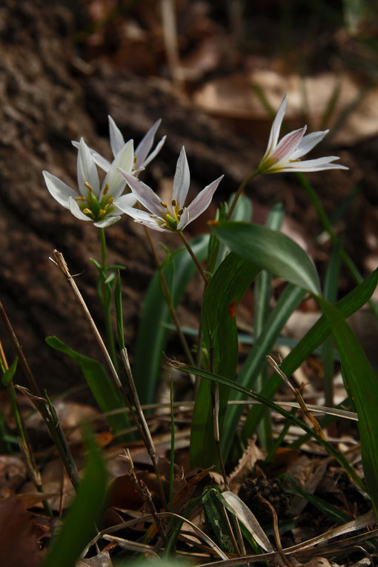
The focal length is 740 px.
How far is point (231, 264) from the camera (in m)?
0.295
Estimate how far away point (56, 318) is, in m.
0.468
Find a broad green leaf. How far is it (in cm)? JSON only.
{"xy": [219, 349], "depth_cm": 32.5}
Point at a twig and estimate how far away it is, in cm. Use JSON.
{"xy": [143, 424], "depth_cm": 30.6}
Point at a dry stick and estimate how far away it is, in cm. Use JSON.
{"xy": [106, 354], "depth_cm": 30.5}
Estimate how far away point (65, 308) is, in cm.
46.8
